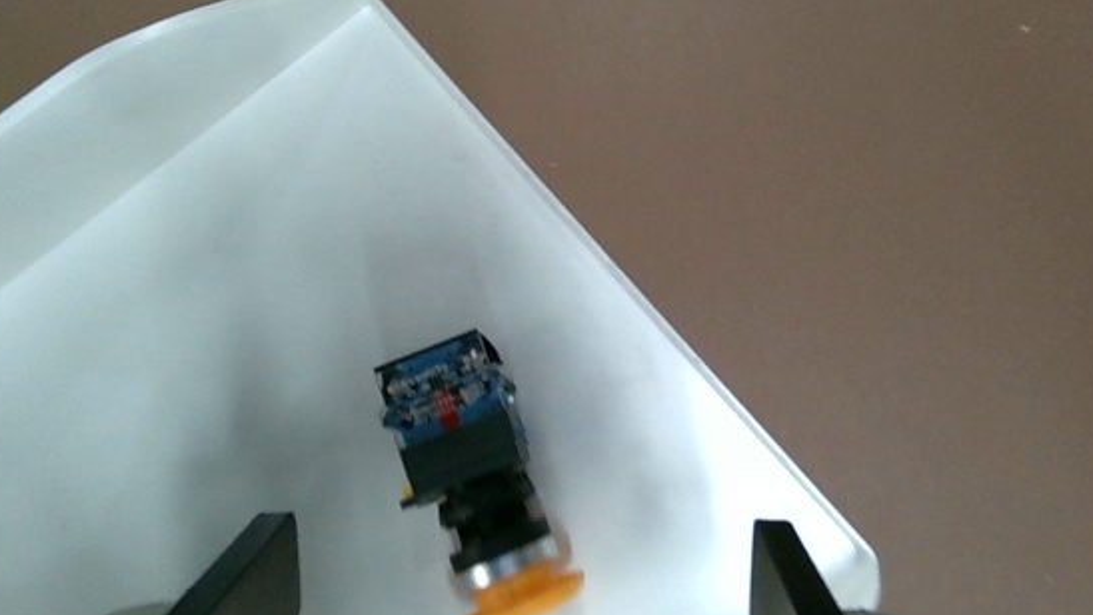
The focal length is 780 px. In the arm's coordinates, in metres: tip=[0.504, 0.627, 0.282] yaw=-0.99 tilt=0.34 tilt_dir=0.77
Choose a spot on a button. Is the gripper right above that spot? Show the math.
Button: pixel (462, 468)
Going straight down, the gripper lands at: (563, 502)
Offset right in the image ≈ -0.026 m
Offset up in the image ≈ 0.013 m
Image right, in the arm's axes = (cos(yaw), sin(yaw)) = (cos(-0.99), sin(-0.99)) = (0.549, -0.836)
Image up, in the arm's axes = (-sin(yaw), cos(yaw)) = (0.836, 0.549)
Move = offset right × image right + offset up × image up = -0.026 × (0.549, -0.836) + 0.013 × (0.836, 0.549) = (-0.003, 0.029) m
Goal = tip + move = (0.504, 0.627) + (-0.003, 0.029) = (0.501, 0.656) m
Distance to move = √((-0.003)² + 0.029²) = 0.029 m
Lined up (within 0.02 m)? 0.029 ≥ 0.02, so no
